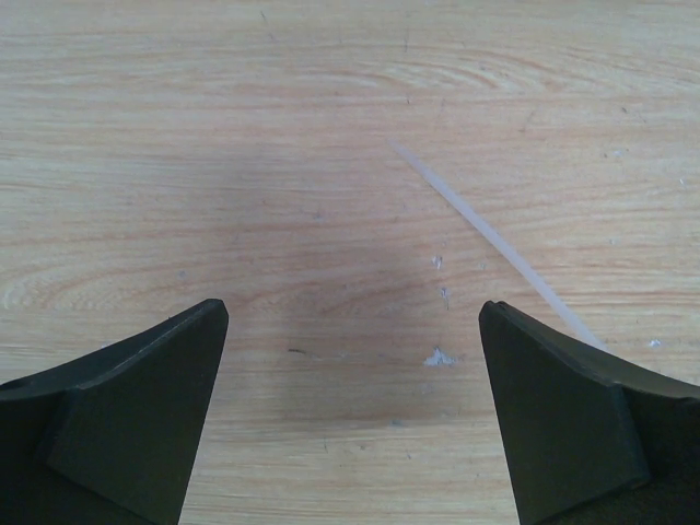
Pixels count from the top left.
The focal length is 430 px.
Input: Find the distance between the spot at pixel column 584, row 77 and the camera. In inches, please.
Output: Roughly 8.9 inches.
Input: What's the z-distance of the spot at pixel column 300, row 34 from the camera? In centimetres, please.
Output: 23.4 centimetres, roughly.
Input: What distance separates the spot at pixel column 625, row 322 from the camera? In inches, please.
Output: The spot at pixel column 625, row 322 sits about 7.3 inches away.
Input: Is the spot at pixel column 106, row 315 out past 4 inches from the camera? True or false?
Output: true
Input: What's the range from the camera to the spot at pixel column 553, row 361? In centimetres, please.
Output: Estimated at 9.3 centimetres.
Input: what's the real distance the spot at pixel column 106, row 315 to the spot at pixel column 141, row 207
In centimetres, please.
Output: Looks like 5.3 centimetres.
